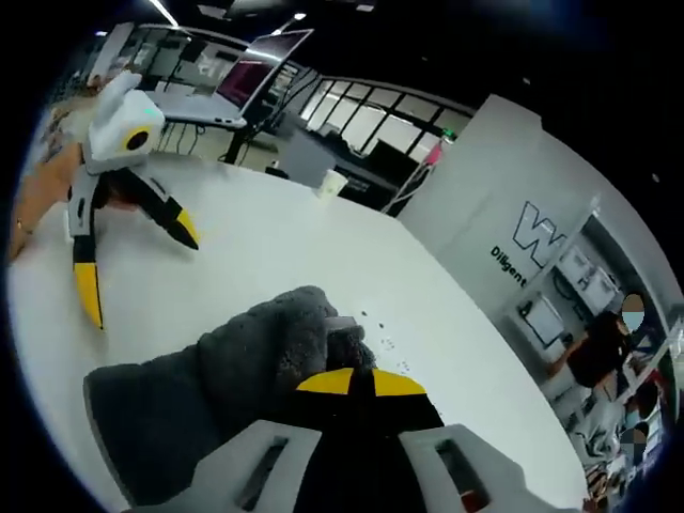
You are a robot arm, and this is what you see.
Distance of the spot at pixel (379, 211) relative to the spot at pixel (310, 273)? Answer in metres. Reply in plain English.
The estimated distance from the spot at pixel (379, 211) to the spot at pixel (310, 273) is 2.44 m.
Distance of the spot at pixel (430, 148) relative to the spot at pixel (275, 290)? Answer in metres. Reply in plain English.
The estimated distance from the spot at pixel (430, 148) to the spot at pixel (275, 290) is 3.73 m.
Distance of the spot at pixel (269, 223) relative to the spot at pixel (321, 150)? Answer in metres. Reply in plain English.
The estimated distance from the spot at pixel (269, 223) to the spot at pixel (321, 150) is 1.98 m.
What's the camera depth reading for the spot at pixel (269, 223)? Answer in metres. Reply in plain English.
The z-distance from the camera to the spot at pixel (269, 223) is 0.39 m.
